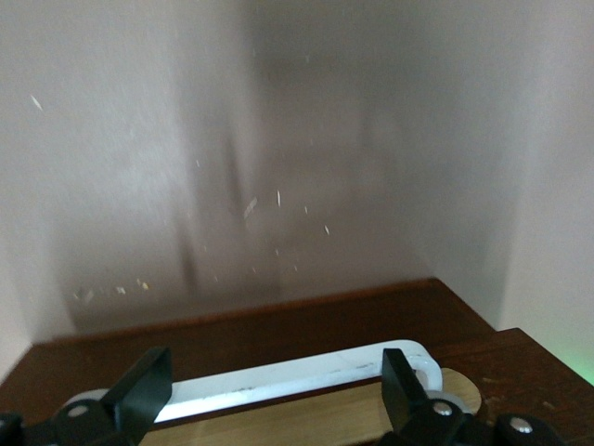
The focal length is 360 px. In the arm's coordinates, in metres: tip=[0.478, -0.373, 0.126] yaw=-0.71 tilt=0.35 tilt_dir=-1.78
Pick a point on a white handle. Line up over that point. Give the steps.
White handle: pixel (289, 379)
Spot straight below the gripper: (257, 242)
Gap right in the image: about 0.005 m
Gap up in the image: about -0.013 m
Image right, in the arm's axes = (cos(yaw), sin(yaw)) = (cos(-0.71), sin(-0.71)) = (0.758, -0.652)
Image up, in the arm's axes = (-sin(yaw), cos(yaw)) = (0.652, 0.758)
Move = gap right * image right + gap up * image up = 0.005 * (0.758, -0.652) + (-0.013) * (0.652, 0.758) = (-0.005, -0.013) m
New position = tip + move = (0.478, -0.373) + (-0.005, -0.013) = (0.473, -0.386) m
Distance to move = sqrt((-0.005)^2 + (-0.013)^2) = 0.014 m
Lined up before moving (within 0.02 m)? 0.014 < 0.02, so yes
